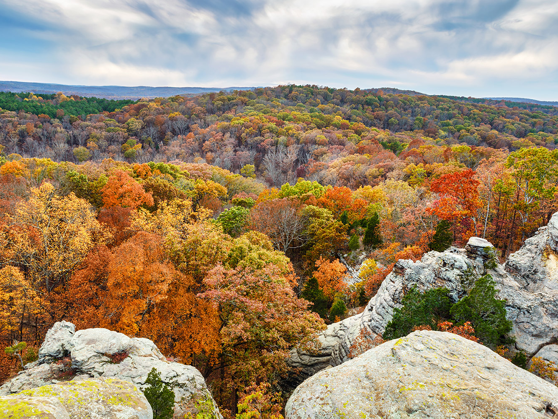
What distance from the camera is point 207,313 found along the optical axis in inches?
775

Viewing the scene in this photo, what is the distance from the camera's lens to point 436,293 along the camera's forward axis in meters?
16.7

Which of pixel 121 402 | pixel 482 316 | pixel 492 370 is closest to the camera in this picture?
pixel 121 402

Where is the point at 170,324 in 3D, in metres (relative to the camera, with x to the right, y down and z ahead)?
(-7.27, 7.75, 19.10)

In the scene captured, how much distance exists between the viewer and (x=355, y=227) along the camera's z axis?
41018mm

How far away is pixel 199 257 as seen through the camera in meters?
21.4

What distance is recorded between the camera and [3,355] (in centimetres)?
2079

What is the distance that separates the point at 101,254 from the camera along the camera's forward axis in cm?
2386

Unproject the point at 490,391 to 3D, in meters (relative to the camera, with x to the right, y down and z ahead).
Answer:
(6.56, 5.62, 8.44)

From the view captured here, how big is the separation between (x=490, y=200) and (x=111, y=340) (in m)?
35.1

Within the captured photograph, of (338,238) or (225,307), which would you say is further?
(338,238)

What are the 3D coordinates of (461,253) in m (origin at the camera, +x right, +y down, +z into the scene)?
(12.45, 3.00, 18.71)

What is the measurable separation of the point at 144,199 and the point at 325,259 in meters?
25.2

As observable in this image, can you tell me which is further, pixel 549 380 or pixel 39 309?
pixel 39 309

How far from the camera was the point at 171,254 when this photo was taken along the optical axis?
21402mm

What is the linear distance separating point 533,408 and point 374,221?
93.2ft

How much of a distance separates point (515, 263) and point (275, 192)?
37.9 metres

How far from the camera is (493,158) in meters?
46.5

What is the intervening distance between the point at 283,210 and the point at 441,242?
20026 millimetres

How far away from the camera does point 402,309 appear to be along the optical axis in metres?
16.5

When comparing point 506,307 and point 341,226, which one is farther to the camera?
point 341,226

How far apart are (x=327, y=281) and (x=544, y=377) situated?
1916 centimetres

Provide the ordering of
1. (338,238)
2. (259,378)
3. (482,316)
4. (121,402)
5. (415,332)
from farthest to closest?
(338,238), (259,378), (482,316), (415,332), (121,402)
